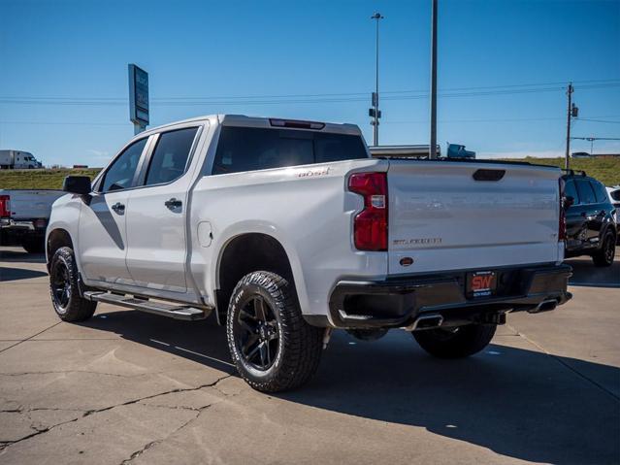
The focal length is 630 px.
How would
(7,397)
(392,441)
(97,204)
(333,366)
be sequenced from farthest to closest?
(97,204), (333,366), (7,397), (392,441)

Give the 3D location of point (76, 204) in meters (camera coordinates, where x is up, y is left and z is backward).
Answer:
(0.30, 2.53, -6.86)

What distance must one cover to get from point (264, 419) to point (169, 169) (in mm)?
2587

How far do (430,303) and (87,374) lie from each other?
281cm

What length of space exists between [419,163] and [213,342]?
10.4ft

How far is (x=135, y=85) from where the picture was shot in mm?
18144

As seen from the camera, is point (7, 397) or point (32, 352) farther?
point (32, 352)

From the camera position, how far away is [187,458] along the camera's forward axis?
3374 millimetres

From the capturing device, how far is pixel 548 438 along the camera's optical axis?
3.66 m

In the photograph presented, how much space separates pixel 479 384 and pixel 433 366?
23.2 inches

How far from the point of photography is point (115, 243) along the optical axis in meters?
6.10

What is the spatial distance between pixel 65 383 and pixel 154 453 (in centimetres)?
161

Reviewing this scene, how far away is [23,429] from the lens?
3783 mm

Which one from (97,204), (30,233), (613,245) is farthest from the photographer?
(30,233)

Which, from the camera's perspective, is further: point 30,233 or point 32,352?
point 30,233

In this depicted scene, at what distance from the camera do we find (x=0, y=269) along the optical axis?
41.5 feet

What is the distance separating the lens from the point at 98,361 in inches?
212

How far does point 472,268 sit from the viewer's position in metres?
4.11

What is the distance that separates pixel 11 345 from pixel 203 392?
8.42 feet

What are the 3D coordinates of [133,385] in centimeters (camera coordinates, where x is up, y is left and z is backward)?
(-113, 130, -467)

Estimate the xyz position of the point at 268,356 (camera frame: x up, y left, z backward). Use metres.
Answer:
(-0.88, 0.30, -4.50)

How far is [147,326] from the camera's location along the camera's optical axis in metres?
6.98

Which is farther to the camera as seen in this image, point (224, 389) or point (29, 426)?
point (224, 389)
